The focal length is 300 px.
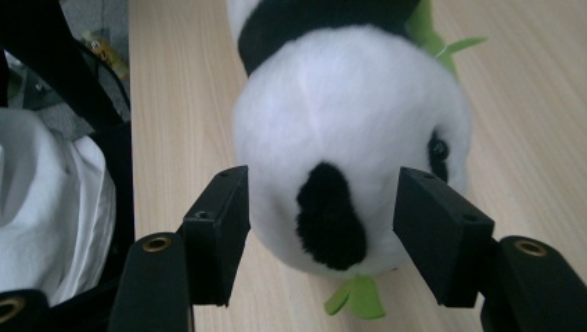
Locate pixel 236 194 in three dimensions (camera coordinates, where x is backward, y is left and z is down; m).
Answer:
(-0.082, 0.015, 0.008)

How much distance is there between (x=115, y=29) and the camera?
51.86 inches

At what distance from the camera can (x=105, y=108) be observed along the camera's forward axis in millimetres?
523

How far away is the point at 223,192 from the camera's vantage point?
0.262ft

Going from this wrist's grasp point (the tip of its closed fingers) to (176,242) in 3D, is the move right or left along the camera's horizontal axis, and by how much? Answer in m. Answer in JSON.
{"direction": "left", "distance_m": 0.034}

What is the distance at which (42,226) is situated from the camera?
27.0 cm

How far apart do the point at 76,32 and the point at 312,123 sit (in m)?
1.673

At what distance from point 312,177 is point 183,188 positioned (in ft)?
0.528

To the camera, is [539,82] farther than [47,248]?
No

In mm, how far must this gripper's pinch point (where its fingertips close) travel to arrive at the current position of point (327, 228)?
26

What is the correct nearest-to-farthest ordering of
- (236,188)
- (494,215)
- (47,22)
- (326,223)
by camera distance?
1. (236,188)
2. (326,223)
3. (494,215)
4. (47,22)

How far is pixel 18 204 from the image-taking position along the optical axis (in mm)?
277

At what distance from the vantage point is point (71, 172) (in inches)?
12.70

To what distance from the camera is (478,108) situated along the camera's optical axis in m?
0.241

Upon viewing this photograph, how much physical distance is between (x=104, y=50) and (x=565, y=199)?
1301mm

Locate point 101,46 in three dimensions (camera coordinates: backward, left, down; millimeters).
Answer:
(-1060, 680, -425)

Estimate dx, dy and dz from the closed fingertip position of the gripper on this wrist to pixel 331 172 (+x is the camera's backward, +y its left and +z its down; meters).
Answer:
(-0.006, -0.006, -0.004)

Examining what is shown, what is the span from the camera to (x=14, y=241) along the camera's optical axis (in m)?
0.255

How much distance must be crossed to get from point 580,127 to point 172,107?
0.334 metres

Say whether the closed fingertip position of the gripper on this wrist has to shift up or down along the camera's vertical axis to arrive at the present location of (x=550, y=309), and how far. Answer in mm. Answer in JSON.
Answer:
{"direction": "down", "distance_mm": 16}

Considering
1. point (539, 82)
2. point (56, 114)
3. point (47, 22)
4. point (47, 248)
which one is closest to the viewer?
point (539, 82)

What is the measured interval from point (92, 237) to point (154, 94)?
0.156 m

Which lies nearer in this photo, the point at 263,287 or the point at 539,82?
the point at 263,287

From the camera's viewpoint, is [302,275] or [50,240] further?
[50,240]

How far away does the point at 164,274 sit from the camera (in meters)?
0.056

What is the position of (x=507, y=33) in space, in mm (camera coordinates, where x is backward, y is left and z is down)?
(-265, -190, -117)

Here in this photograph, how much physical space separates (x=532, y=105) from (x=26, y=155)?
473 millimetres
